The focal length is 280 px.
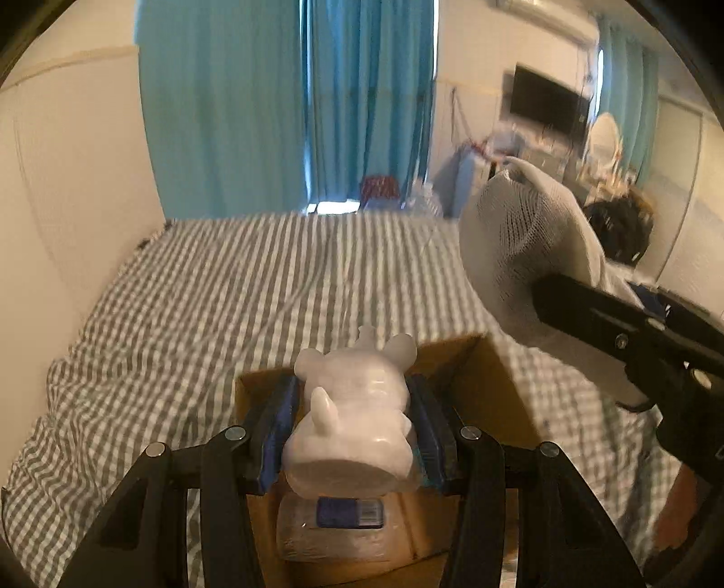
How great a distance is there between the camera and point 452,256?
0.450 m

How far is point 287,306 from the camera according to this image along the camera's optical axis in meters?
0.383

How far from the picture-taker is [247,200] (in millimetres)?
1104

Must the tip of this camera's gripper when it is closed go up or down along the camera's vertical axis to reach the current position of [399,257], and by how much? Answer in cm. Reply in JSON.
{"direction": "up", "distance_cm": 12.1}

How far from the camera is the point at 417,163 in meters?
1.907

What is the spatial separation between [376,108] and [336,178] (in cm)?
66.2

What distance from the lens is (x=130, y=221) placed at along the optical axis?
433 mm

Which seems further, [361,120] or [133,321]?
[361,120]

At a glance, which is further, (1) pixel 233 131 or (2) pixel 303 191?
(2) pixel 303 191

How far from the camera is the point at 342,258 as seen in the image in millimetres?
447

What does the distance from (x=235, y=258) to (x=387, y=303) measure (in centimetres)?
28.3

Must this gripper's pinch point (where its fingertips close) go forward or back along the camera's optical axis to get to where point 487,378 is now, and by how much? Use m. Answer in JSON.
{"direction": "forward", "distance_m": 0.097}

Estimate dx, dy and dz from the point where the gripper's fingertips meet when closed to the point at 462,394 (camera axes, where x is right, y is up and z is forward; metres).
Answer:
(0.117, -0.054, 0.138)

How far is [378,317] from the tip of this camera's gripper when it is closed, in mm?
245

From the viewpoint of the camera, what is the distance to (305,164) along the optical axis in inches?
75.15

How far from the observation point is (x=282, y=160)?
4.673 feet

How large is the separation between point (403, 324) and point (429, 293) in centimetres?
7.4

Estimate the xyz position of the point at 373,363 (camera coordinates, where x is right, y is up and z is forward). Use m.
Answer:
(0.008, -0.018, 0.094)

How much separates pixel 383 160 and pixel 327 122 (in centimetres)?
53.5

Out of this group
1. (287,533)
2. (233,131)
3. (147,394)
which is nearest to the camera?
(287,533)

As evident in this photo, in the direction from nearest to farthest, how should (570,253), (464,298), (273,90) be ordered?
(570,253)
(464,298)
(273,90)

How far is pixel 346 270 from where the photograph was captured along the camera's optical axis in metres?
0.426

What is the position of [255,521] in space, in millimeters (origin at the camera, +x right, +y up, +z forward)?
(-60, -133, 131)

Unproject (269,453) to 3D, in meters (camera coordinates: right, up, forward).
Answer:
(-0.023, -0.040, 0.068)

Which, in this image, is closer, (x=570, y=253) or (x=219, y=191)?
(x=570, y=253)

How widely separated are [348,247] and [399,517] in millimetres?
398

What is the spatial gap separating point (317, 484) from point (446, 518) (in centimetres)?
20.8
